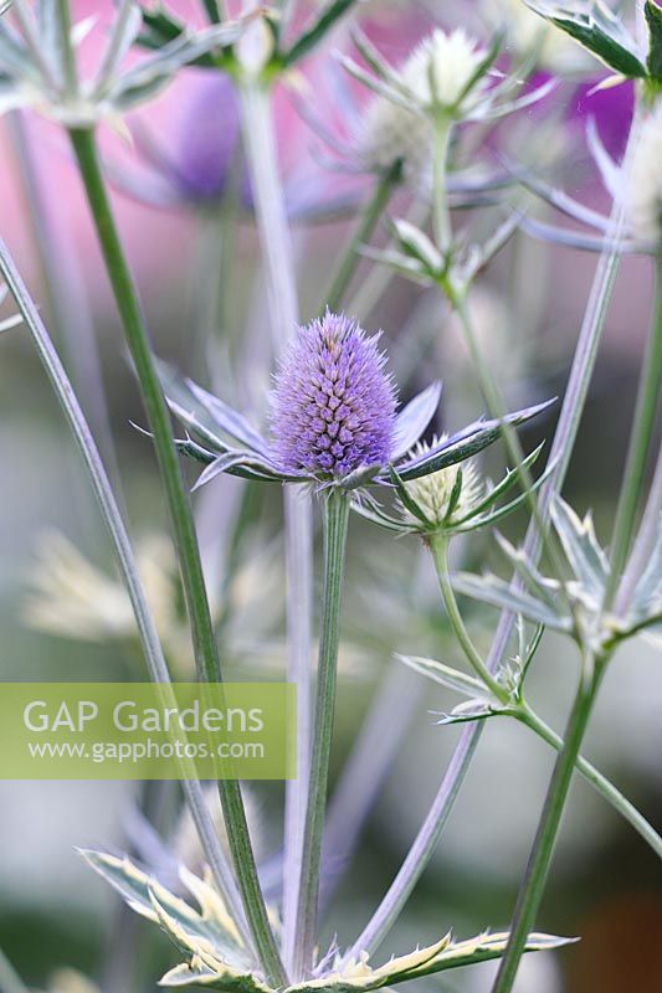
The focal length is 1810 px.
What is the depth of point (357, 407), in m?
0.21
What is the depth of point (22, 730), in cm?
24.7
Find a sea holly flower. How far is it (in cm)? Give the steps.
Pixel: (326, 420)
Opposite edges: (176, 416), (538, 412)
Apparent size = √((538 − 176)² + (416 − 412)²) = 362 px
Physical size ≈ 4.3 cm
Distance from the camera = focal length × physical size / apparent size = 1810 × 4.3 / 362 = 21.5 cm
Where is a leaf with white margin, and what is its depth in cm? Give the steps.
Pixel: (172, 904)
Opposite edges: (81, 852), (245, 950)
Apparent size = √((245 − 81)² + (950 − 852)²) = 191 px
Physical size ≈ 2.4 cm
Distance from the camera = focal length × physical size / apparent size = 1810 × 2.4 / 191 = 22.7 cm
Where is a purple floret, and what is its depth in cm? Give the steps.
Pixel: (332, 401)
Opposite edges: (327, 477), (337, 314)
Apparent size = √((337 − 327)² + (477 − 314)²) = 163 px
Physical size ≈ 1.9 cm
Distance from the camera = focal length × physical size / apparent size = 1810 × 1.9 / 163 = 21.1 cm
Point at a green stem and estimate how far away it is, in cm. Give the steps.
Pixel: (319, 732)
Opposite edges: (297, 978), (338, 494)
Apparent size = √((338 − 297)² + (978 − 494)²) = 486 px
Physical size ≈ 5.7 cm
Distance from the camera = focal length × physical size / apparent size = 1810 × 5.7 / 486 = 21.2 cm
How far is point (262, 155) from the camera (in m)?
0.27
